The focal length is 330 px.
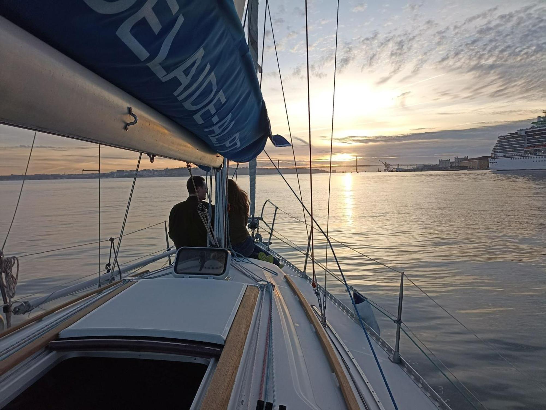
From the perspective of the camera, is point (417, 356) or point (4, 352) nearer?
point (4, 352)

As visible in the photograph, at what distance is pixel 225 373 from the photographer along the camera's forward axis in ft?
4.35

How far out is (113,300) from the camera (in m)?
1.93

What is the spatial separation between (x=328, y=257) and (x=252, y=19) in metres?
6.67

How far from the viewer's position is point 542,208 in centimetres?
1683

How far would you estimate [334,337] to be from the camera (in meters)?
2.33

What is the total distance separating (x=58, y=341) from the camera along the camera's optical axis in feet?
5.06

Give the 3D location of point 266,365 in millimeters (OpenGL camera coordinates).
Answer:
(-32, -747, -1551)

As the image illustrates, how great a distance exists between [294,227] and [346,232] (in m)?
2.46

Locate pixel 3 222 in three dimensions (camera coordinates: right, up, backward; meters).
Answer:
(-14.92, -0.95, -18.42)

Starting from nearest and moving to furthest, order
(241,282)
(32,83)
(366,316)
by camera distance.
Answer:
(32,83) → (241,282) → (366,316)

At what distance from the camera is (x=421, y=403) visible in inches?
73.0

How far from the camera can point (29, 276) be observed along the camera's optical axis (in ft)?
25.5

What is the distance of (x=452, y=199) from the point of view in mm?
25047

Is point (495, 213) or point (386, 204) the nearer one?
point (495, 213)

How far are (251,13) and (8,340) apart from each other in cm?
288

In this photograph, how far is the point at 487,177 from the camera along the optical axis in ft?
191

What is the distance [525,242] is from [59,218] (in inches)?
738

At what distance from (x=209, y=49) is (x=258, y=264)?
9.78 feet

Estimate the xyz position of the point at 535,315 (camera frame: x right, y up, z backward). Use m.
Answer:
(4.02, -1.70, -5.10)

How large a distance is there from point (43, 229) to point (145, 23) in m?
15.3

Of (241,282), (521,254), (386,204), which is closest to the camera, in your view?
(241,282)

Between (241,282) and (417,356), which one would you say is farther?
(417,356)
